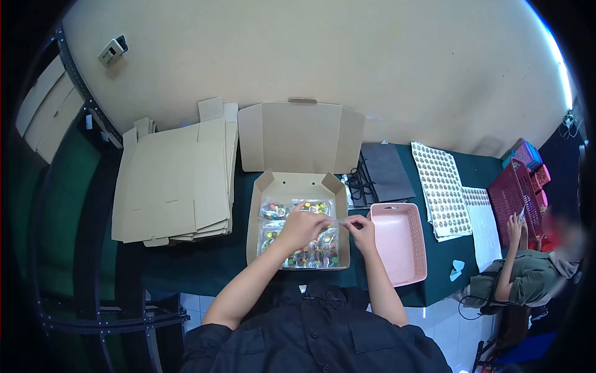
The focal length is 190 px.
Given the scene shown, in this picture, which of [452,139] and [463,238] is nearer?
[463,238]

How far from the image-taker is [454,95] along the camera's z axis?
2.554 feet

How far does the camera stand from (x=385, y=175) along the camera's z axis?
78.0 cm

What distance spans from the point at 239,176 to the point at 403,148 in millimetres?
821

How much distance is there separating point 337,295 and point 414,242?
1.431ft

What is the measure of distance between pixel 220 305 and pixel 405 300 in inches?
27.52

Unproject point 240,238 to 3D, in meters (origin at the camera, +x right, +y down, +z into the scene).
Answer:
(-0.227, 0.183, 0.670)

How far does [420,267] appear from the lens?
60.7 centimetres

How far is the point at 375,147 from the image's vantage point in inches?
34.07

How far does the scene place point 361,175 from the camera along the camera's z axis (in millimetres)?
785

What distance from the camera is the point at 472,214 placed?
0.742 meters

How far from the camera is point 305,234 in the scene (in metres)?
0.402

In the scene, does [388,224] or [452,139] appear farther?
[452,139]

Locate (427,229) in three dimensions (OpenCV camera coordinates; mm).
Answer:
(550, 175, 687)

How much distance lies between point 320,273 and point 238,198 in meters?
0.396

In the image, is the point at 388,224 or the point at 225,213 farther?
the point at 388,224

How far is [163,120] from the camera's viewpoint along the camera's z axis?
60.8cm

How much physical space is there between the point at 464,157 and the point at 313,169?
1.160 metres

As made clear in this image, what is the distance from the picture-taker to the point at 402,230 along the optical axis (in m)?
0.702

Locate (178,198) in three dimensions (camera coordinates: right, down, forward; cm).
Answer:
(-34.9, 2.5, 45.8)

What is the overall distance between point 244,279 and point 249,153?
0.504m

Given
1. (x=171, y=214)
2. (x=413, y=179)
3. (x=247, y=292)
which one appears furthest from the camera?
(x=413, y=179)

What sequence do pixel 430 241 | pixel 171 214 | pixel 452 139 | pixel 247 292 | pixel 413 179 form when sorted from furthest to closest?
1. pixel 452 139
2. pixel 413 179
3. pixel 430 241
4. pixel 171 214
5. pixel 247 292
